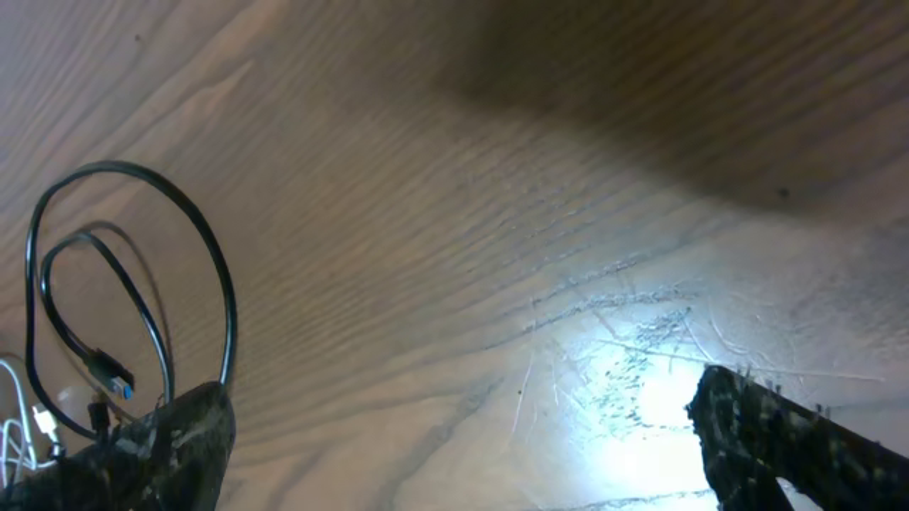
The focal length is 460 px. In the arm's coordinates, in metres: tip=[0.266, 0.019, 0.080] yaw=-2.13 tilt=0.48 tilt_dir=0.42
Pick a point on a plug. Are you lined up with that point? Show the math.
Plug: at (111, 375)
Going straight down, the gripper lands at: (546, 307)
Error right in the image ~ -0.295 m
Error up in the image ~ -0.086 m
Image right, in the arm's axes = (cos(yaw), sin(yaw)) = (cos(-2.13), sin(-2.13)) = (-0.531, -0.848)
Image up, in the arm's axes = (-sin(yaw), cos(yaw)) = (0.848, -0.531)
Move = error right * image right + error up * image up = -0.295 * (-0.531, -0.848) + (-0.086) * (0.848, -0.531) = (0.084, 0.296) m
Target = tip + move = (0.266, 0.019) + (0.084, 0.296) = (0.350, 0.315) m
Distance to move = sqrt(0.084**2 + 0.296**2) = 0.308 m
Lined up (within 0.02 m)? 0.308 >= 0.02, so no
